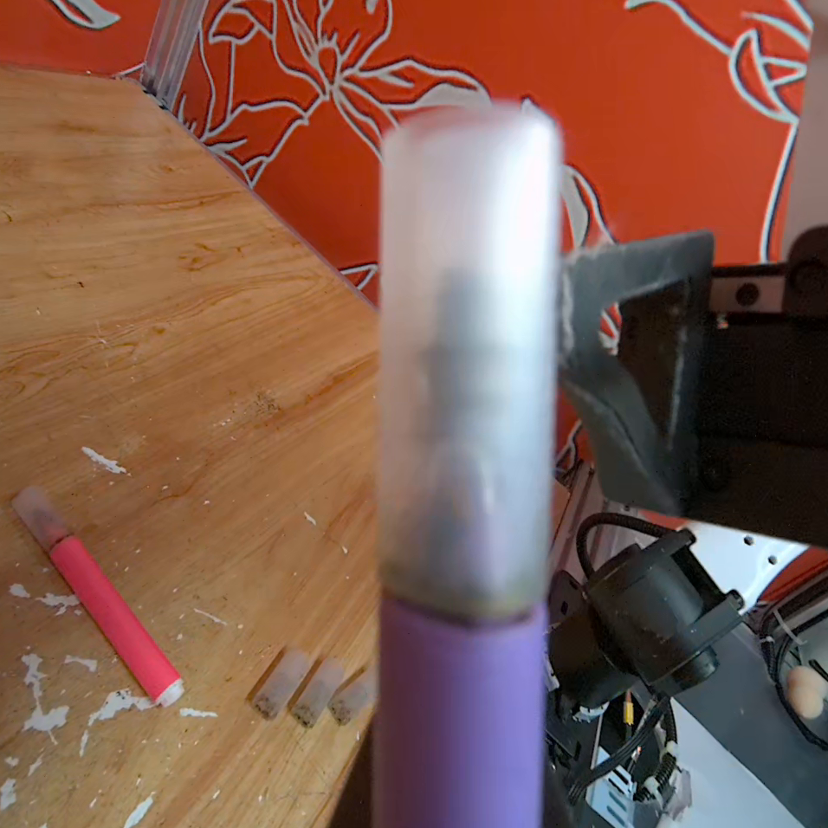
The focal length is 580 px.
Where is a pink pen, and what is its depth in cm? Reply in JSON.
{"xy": [126, 633], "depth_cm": 29.8}
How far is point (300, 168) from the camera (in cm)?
75.7
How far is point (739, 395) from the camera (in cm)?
14.5
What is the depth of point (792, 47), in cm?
53.3
